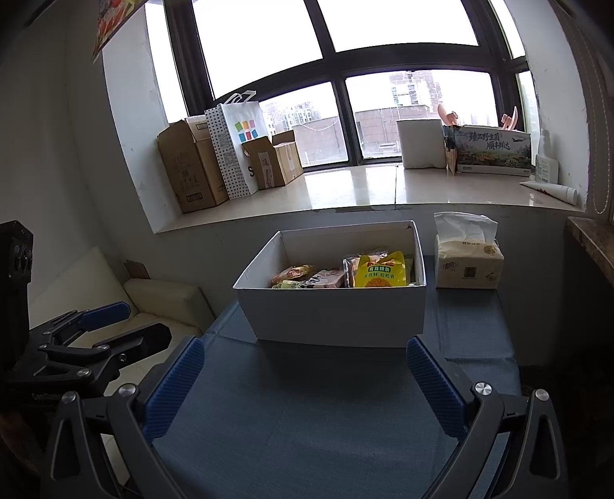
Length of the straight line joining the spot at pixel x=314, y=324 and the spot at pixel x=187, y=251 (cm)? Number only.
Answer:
67.6
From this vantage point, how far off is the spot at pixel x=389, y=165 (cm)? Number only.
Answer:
89.4
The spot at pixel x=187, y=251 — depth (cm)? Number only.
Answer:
84.1
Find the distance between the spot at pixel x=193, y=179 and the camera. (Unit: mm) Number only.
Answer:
896
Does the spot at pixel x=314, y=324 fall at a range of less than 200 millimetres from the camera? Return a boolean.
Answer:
False
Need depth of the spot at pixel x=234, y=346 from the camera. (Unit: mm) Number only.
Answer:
414
